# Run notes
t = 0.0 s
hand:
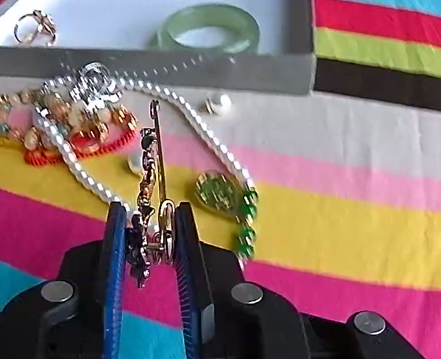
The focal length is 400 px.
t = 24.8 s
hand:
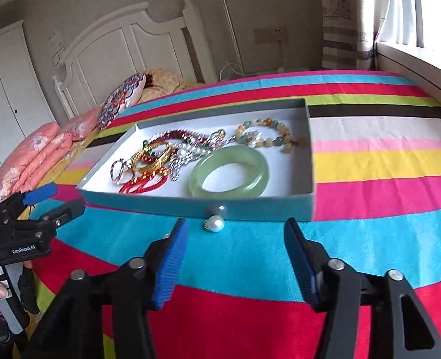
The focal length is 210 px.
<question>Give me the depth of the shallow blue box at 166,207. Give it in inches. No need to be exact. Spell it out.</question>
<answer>eight inches</answer>
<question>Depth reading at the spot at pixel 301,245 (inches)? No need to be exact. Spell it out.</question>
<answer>three inches</answer>
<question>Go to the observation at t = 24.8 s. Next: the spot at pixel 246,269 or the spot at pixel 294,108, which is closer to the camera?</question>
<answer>the spot at pixel 246,269</answer>
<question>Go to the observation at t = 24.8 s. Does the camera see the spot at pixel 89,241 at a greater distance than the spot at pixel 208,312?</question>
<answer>yes</answer>
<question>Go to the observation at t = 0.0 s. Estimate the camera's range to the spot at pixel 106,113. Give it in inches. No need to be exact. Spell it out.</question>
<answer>nine inches</answer>
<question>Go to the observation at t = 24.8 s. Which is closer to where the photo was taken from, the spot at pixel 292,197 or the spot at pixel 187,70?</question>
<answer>the spot at pixel 292,197</answer>
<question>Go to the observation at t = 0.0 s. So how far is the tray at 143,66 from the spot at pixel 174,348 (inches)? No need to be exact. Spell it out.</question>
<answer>seven inches</answer>
